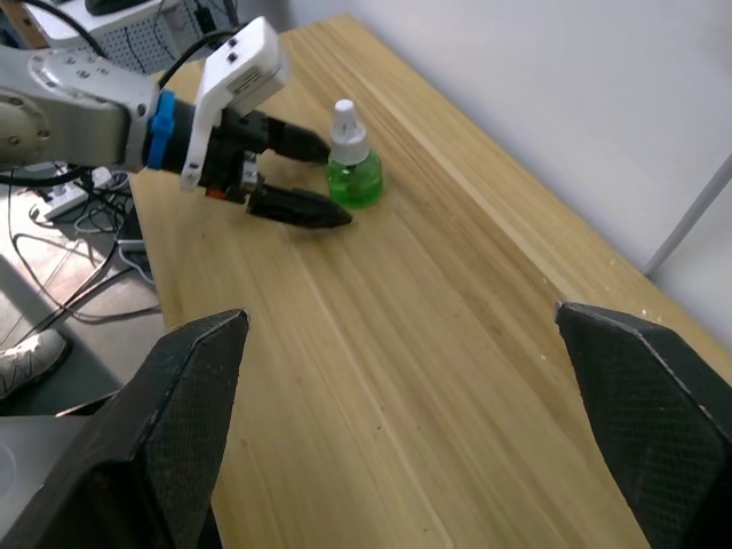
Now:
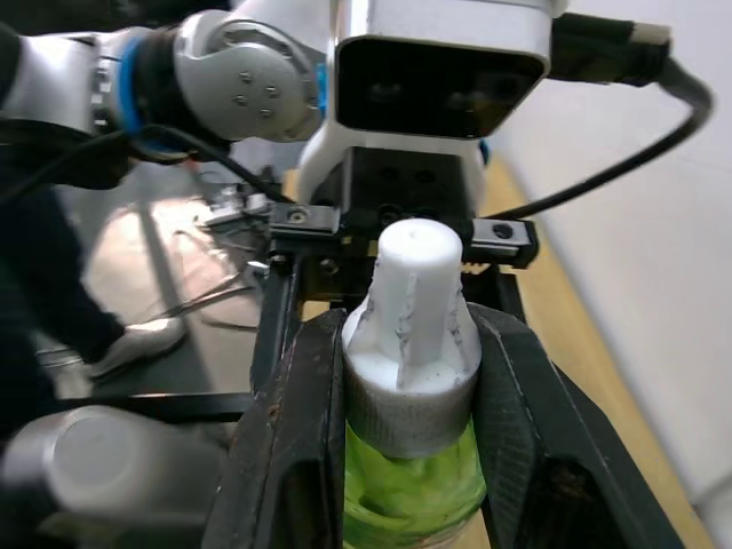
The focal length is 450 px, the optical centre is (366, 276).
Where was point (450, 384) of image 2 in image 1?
moved
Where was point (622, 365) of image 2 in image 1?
[542, 177]
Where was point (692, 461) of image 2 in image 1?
[635, 236]
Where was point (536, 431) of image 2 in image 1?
on the gripper
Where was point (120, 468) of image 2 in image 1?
[0, 490]
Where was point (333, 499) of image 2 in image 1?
on the gripper
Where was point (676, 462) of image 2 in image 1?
[620, 245]
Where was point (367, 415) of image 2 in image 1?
on the gripper
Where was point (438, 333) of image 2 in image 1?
moved
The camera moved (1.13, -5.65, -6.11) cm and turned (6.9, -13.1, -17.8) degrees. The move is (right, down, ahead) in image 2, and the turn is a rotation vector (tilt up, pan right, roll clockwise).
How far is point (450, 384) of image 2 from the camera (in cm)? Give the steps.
In image 1: it moved, so can't triangulate
Estimated depth ≈ 7.3 cm
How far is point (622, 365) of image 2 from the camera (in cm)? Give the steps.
In image 1: (542, 177)
Lens distortion: small
Corrected for the turn = (542, 177) rotated by (-6.9, 13.1, 17.8) degrees = (687, 305)
Parallax in x = 687 − 622 = 65 px
Pixels from centre = 687 − 366 = 321 px
Depth = (focal length × move right − pixels from centre × move ahead) ÷ parallax = (450 × 1.13 − 321 × (-6.11)) ÷ 65 = (508.5 − (-1961.31)) ÷ 65 = 2469.81 ÷ 65 = 38.0 cm
